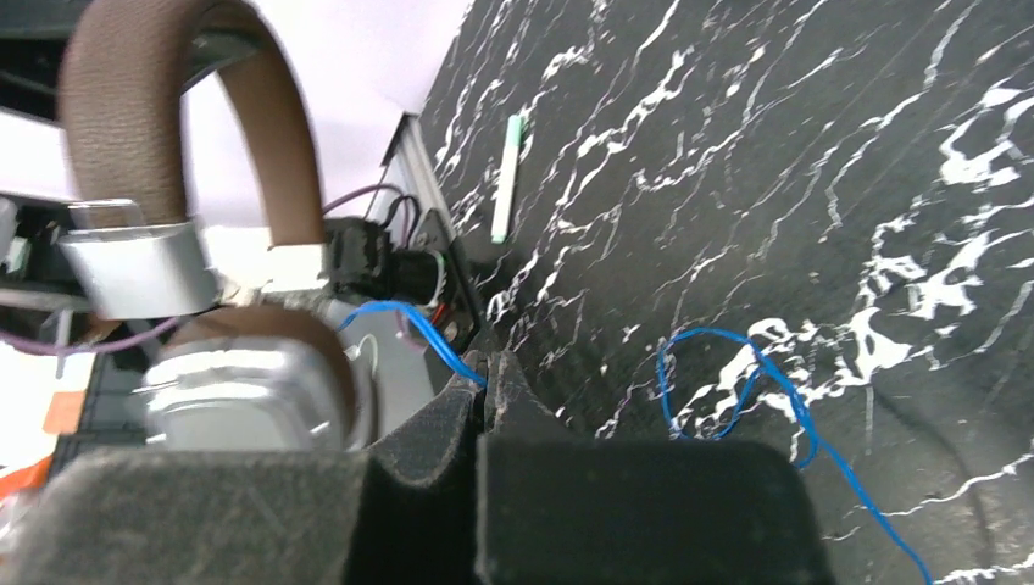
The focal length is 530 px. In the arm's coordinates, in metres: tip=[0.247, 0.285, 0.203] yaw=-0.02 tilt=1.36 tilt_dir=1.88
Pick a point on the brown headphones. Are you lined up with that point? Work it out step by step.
Brown headphones: pixel (122, 73)
Where the gripper would land if lowered straight down: (821, 400)
Gap right in the picture: about -0.032 m
Gap up in the picture: about 0.073 m
Picture right, in the arm's axes = (cos(yaw), sin(yaw)) = (cos(-0.02), sin(-0.02)) = (1.000, -0.020)
Picture up, in the arm's axes = (-sin(yaw), cos(yaw)) = (0.020, 1.000)
Move = gap right * picture right + gap up * picture up = -0.032 * (1.000, -0.020) + 0.073 * (0.020, 1.000) = (-0.031, 0.074) m
New position = tip + move = (0.247, 0.285) + (-0.031, 0.074) = (0.216, 0.359) m
Length of the move = sqrt((-0.031)^2 + 0.074^2) = 0.080 m
Lined up (within 0.02 m)? 0.080 >= 0.02, so no
